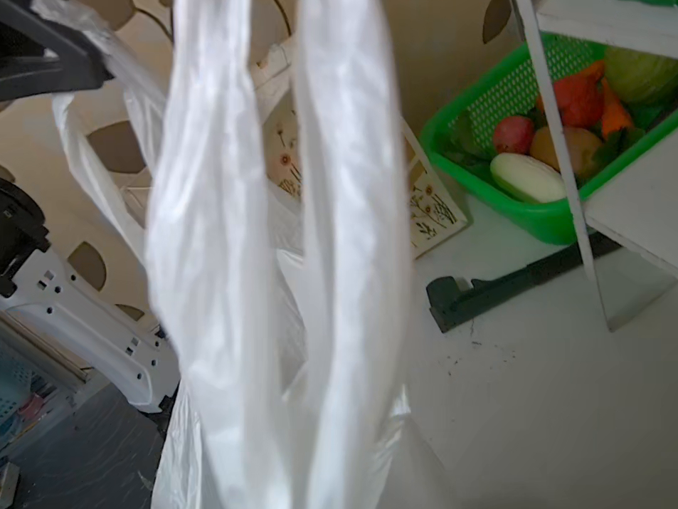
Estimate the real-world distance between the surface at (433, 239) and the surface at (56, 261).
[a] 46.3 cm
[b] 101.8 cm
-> [a]
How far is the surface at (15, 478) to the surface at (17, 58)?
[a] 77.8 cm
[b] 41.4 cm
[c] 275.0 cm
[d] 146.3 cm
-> [a]
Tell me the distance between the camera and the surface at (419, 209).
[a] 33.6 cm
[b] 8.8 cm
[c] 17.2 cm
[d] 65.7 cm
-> [d]
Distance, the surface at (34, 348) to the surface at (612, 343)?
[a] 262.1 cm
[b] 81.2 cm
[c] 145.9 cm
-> [b]
